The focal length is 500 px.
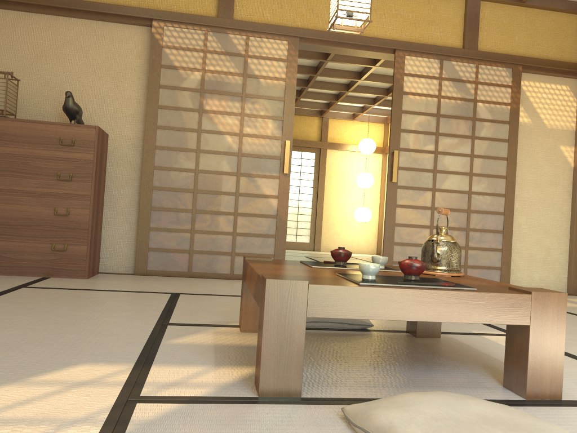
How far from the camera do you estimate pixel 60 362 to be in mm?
1691

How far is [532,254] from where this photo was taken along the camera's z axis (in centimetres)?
509

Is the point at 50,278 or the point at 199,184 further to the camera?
the point at 199,184

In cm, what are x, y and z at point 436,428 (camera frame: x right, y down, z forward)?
(33, 48, 112)

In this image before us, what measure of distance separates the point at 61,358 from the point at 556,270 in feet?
16.1

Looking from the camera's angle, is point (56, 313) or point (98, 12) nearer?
point (56, 313)

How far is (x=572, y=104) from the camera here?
517cm

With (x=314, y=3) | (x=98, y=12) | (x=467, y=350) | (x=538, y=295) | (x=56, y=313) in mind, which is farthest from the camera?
(x=314, y=3)

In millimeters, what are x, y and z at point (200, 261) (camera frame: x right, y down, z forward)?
(-789, 401, 4472)

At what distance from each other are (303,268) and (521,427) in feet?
3.45

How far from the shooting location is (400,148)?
477cm

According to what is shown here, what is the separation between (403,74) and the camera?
188 inches

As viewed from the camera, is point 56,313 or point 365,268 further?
point 56,313

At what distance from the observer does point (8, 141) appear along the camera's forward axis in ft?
12.4

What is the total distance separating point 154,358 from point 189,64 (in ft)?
10.7

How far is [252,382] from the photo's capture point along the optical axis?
161cm

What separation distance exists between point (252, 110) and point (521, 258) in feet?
10.1

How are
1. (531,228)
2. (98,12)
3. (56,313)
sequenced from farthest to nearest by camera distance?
(531,228) → (98,12) → (56,313)

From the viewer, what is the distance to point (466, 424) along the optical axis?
1.15 m

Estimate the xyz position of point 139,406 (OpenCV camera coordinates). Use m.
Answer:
(-0.40, 0.51, 1.35)

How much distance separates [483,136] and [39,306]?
415cm

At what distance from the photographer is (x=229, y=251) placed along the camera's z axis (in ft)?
14.8

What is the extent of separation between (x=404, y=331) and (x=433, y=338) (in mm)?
177
